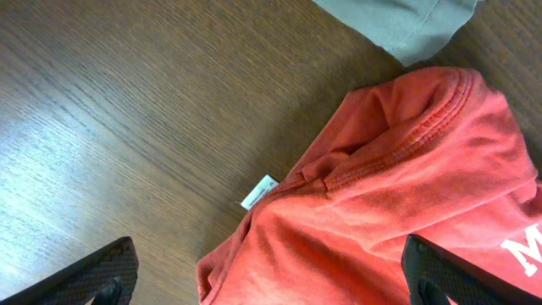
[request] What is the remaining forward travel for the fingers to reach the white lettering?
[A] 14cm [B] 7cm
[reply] B
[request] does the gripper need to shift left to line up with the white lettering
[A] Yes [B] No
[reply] B
